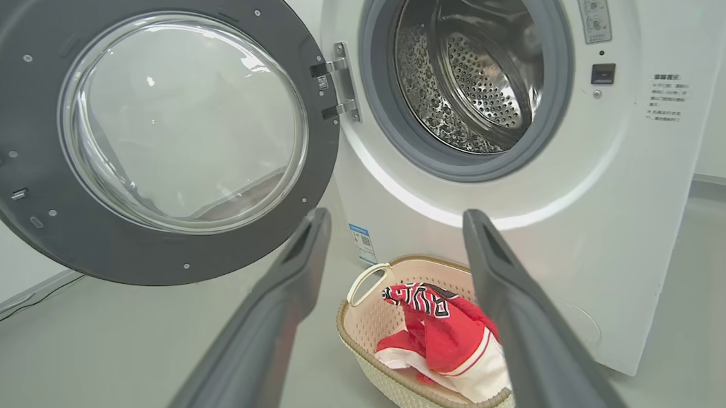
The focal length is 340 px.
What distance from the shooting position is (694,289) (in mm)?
567

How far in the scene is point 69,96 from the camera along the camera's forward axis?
0.348 metres

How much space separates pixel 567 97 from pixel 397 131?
25.5 centimetres

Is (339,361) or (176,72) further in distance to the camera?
(339,361)

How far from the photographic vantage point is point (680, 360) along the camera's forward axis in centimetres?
47.6

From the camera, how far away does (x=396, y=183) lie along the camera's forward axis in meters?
0.602

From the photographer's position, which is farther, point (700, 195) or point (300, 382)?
point (700, 195)

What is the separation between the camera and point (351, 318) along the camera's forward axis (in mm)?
540

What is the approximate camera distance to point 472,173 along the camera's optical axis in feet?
1.577

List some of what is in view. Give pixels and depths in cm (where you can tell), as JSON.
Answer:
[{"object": "white washing machine", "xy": [639, 229], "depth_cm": 34.5}, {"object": "cream basket", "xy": [370, 347]}]

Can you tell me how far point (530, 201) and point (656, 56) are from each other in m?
0.216

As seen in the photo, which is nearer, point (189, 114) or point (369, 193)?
point (189, 114)

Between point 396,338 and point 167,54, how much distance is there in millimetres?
505

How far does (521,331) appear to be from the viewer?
0.205 ft

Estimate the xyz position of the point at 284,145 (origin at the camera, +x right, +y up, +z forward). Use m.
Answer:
(-0.116, 0.086, 0.504)

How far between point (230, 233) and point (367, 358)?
0.843ft

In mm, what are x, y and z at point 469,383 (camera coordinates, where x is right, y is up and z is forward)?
(146, -246, 469)

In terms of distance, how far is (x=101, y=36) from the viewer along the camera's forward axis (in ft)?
1.150
